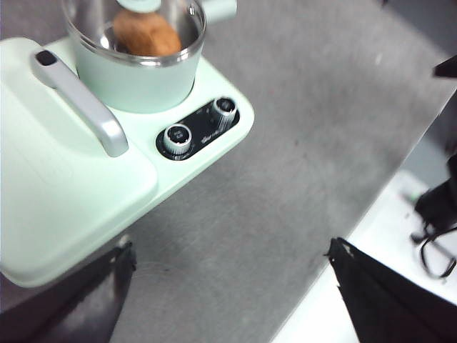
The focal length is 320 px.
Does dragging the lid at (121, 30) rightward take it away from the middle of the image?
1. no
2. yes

1.

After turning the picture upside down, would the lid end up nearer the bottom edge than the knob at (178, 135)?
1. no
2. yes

2.

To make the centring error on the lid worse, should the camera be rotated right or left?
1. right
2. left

1.

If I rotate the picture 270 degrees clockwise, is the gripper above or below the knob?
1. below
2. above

2.

